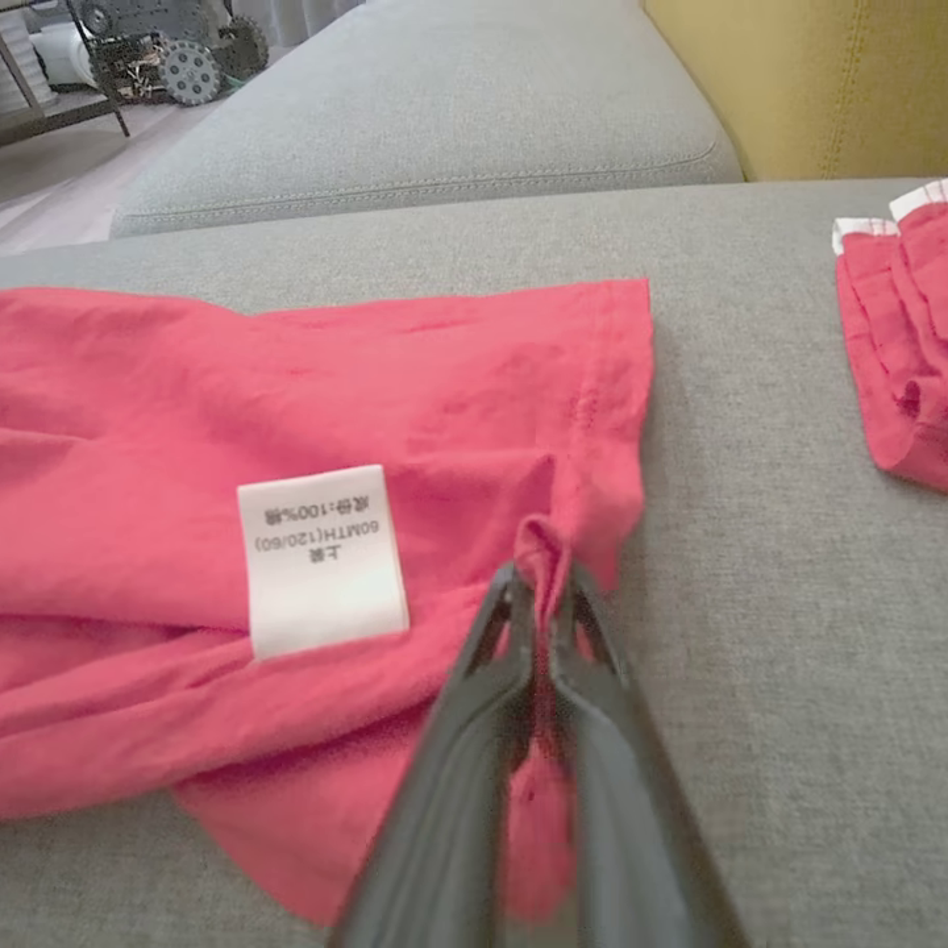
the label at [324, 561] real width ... 0.026 m
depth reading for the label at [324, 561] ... 0.115 m
